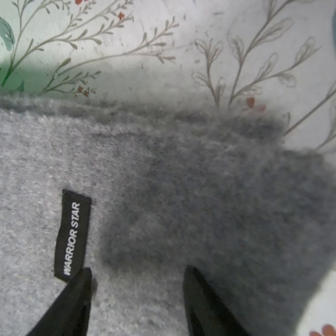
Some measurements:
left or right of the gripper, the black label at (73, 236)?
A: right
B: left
B: left
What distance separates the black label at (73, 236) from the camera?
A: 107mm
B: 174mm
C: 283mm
A: 107mm
